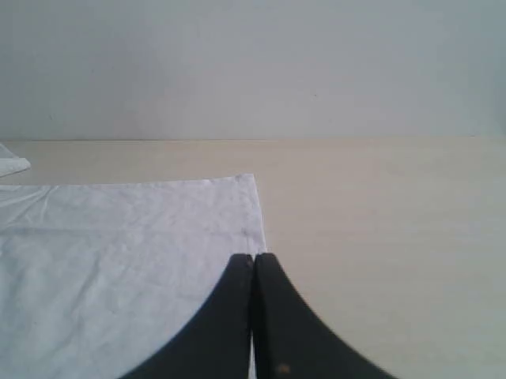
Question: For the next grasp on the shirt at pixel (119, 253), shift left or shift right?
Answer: left

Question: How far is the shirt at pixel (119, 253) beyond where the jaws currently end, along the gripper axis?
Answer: 25.4 cm

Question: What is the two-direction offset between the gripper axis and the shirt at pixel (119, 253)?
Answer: left 13.4 cm / down 14.8 cm

